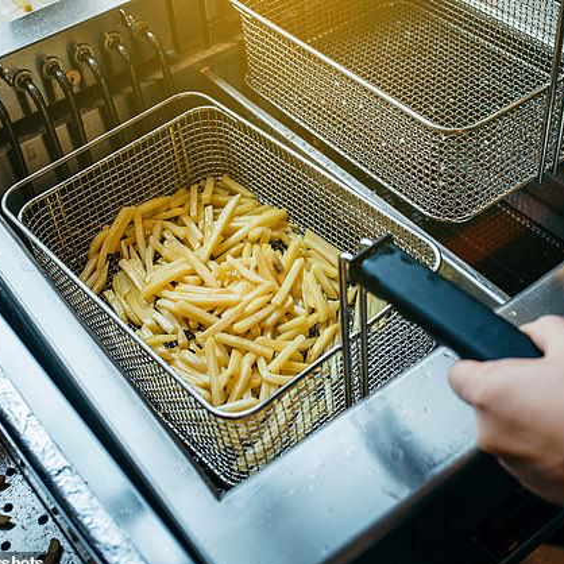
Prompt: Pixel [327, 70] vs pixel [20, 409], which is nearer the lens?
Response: Pixel [20, 409].

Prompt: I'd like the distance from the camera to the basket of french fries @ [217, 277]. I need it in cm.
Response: 91.2 cm.

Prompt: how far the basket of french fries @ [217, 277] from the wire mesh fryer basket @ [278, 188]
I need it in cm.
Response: 9.6 cm.

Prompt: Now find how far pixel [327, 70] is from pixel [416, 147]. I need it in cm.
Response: 9.9 cm.

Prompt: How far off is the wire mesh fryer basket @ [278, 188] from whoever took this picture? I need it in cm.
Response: 96.0 cm.

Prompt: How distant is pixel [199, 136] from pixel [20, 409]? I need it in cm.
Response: 30.0 cm.

